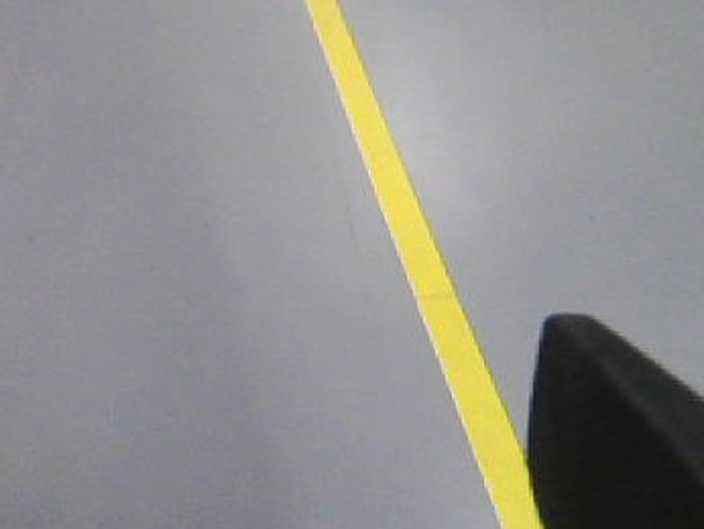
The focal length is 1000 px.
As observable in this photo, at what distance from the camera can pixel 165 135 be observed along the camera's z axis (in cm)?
152.8

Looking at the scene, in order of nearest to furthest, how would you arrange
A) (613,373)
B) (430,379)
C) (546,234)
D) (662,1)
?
1. (613,373)
2. (430,379)
3. (546,234)
4. (662,1)

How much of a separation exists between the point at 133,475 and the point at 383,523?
0.940ft

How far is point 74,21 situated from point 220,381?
78.8 cm

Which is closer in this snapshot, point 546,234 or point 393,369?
point 393,369

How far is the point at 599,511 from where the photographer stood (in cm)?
11.0

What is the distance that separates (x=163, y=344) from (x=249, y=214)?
0.245 m

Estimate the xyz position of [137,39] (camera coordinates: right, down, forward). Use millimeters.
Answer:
(-367, -384, 1672)

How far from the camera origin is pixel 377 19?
5.700 ft

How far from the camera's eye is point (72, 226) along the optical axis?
55.29 inches

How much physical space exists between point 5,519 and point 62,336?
0.797 ft

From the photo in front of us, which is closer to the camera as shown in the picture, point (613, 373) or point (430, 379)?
point (613, 373)

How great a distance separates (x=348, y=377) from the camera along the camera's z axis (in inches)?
50.19

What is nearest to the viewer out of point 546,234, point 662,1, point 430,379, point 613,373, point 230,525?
point 613,373

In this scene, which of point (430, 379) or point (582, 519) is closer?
point (582, 519)

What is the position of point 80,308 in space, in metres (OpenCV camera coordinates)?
(-0.358, 0.059, 1.318)

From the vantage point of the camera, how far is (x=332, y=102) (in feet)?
5.226

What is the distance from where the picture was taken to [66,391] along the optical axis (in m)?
1.239

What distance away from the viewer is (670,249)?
1434 mm

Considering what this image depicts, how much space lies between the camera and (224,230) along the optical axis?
1412 mm

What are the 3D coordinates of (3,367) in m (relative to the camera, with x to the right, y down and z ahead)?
(-0.437, 0.130, 1.255)

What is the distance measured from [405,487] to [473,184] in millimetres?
492

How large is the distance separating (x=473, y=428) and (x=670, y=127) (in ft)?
2.084
